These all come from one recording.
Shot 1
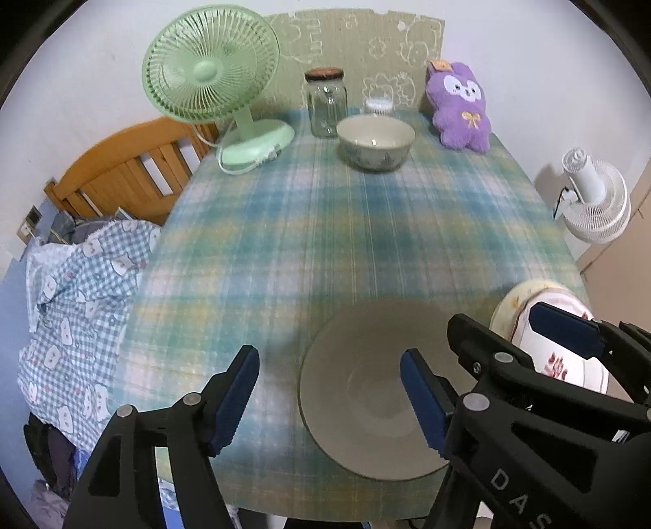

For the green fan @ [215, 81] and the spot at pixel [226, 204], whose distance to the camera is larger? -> spot at pixel [226, 204]
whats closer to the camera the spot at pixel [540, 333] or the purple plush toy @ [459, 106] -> spot at pixel [540, 333]
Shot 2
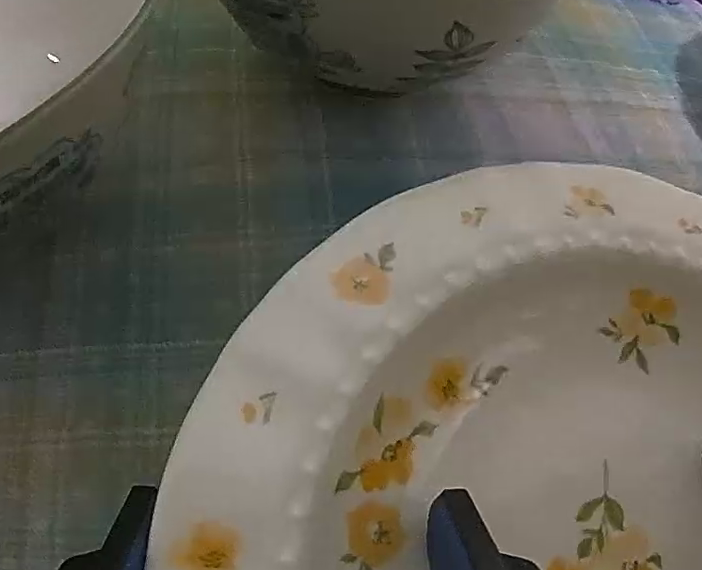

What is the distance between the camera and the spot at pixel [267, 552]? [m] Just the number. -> 0.095
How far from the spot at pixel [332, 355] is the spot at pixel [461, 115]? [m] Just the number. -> 0.123
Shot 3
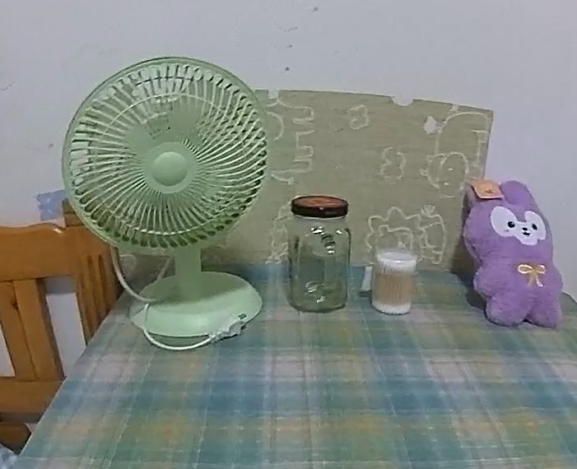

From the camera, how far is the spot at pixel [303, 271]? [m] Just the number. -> 0.640
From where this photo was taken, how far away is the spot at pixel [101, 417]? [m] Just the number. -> 0.430
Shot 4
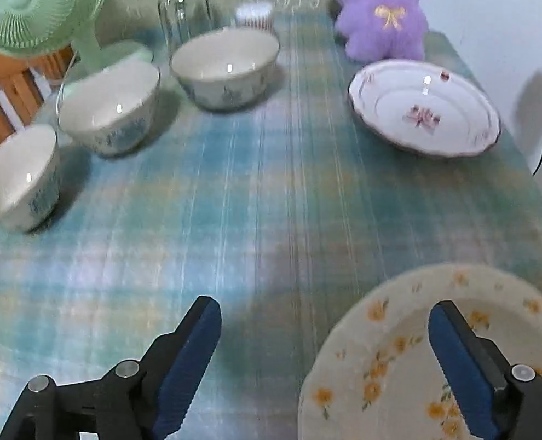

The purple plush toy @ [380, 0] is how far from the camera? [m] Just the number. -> 0.369
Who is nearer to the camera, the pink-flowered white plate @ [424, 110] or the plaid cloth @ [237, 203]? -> plaid cloth
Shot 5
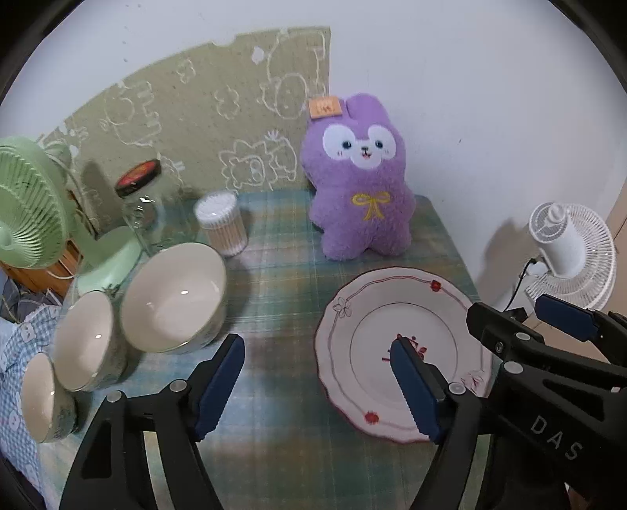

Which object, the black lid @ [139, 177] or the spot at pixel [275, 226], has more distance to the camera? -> spot at pixel [275, 226]
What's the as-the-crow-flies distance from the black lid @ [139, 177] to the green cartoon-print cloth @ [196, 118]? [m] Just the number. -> 0.135
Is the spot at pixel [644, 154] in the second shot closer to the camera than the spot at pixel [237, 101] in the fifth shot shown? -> yep
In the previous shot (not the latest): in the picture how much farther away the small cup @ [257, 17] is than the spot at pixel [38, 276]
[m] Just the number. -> 0.116
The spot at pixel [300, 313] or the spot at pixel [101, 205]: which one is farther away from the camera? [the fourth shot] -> spot at pixel [101, 205]
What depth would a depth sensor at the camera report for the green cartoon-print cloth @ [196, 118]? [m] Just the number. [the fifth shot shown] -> 0.273
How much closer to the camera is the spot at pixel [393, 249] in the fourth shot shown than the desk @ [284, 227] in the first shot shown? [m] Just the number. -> 0.063
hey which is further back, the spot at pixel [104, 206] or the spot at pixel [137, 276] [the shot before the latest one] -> spot at pixel [104, 206]
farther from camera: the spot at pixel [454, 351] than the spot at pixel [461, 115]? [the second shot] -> nope
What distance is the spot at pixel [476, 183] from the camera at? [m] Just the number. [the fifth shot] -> 0.381
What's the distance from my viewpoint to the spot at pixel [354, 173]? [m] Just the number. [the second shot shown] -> 0.186
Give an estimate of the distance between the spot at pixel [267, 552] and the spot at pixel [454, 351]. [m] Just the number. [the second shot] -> 0.059
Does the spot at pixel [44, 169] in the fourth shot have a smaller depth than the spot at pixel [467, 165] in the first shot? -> yep
